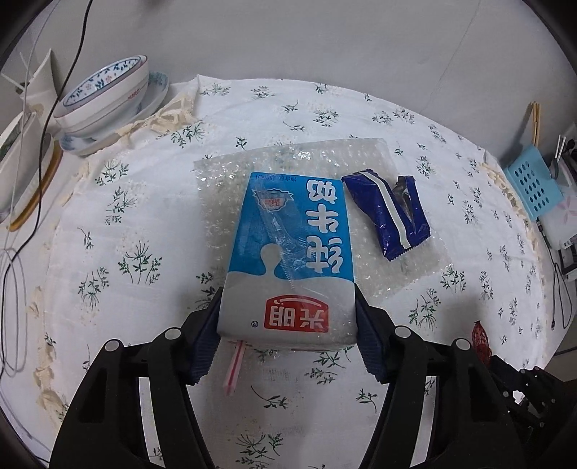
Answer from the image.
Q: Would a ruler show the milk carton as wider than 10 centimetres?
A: no
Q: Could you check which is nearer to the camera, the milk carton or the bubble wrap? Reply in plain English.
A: Closer: the milk carton
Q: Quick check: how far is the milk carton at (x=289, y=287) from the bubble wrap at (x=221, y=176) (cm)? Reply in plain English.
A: About 14.7 centimetres, straight-line.
